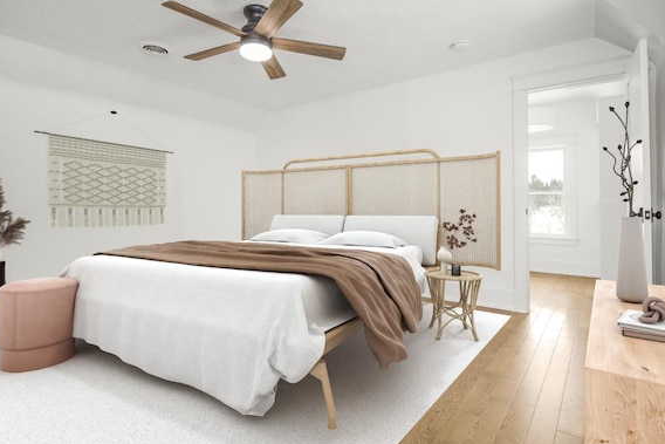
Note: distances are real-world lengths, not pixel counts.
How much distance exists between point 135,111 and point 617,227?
584 cm

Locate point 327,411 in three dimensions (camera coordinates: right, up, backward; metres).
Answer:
(-0.03, -0.96, -1.88)

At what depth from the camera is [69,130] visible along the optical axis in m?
3.99

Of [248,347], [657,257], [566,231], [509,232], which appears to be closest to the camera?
[248,347]

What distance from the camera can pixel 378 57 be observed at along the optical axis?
3.84m

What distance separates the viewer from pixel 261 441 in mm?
1637

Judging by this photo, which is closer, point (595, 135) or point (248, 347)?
point (248, 347)

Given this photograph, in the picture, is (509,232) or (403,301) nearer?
(403,301)

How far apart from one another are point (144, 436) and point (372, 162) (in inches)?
151

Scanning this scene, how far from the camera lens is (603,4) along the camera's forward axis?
2.85 metres

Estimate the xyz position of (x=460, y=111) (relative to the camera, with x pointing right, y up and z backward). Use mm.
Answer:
(1434, 1235, -4183)

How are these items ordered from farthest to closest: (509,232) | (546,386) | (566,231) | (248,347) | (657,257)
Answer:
1. (566,231)
2. (509,232)
3. (657,257)
4. (546,386)
5. (248,347)

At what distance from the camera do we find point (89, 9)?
2.89 m

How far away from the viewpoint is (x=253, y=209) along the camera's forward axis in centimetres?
513

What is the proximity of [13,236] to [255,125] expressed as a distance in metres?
3.62

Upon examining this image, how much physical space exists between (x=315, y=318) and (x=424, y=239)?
2061mm

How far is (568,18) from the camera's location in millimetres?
3136

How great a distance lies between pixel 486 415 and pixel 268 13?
8.63 feet

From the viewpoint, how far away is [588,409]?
0.91 m

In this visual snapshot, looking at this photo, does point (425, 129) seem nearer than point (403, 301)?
No

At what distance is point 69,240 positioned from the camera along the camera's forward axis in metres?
4.03

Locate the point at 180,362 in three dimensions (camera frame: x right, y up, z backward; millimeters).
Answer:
(-803, -742, -1957)

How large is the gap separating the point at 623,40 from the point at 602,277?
2557 millimetres
